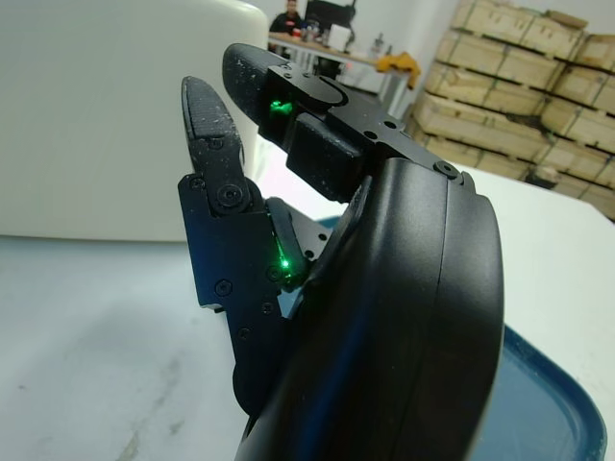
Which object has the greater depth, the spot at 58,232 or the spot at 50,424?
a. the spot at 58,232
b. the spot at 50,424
a.
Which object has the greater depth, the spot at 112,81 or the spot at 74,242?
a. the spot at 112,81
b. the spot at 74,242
b.
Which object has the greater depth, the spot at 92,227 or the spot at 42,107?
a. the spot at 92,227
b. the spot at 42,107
a.
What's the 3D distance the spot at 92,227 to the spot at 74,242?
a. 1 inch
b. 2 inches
a.
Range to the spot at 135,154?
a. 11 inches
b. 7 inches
b.
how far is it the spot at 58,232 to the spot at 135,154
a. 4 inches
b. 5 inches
a.
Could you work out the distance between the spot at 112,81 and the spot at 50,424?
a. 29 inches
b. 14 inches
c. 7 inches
c.
